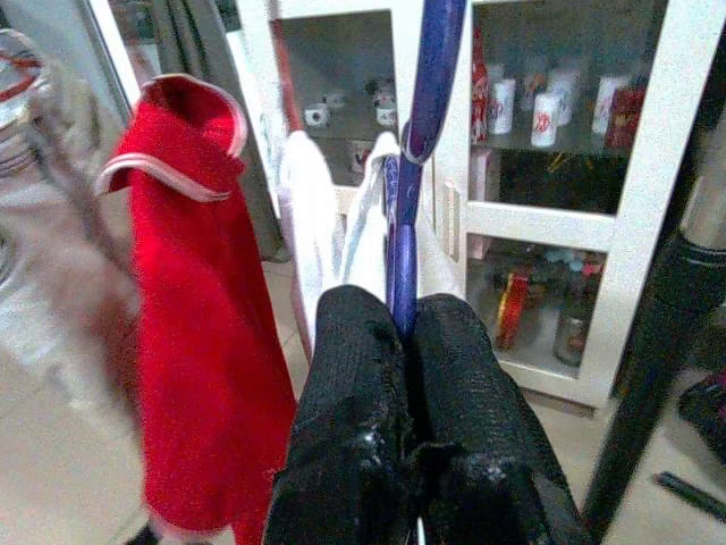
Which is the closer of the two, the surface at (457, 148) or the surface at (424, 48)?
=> the surface at (424, 48)
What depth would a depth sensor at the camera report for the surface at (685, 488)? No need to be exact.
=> 82 cm
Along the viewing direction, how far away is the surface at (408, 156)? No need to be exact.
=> 8 cm
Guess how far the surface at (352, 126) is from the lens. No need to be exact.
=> 94 cm
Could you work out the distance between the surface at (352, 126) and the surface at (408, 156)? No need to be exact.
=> 90 cm
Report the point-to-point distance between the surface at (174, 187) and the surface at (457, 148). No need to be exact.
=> 60 cm
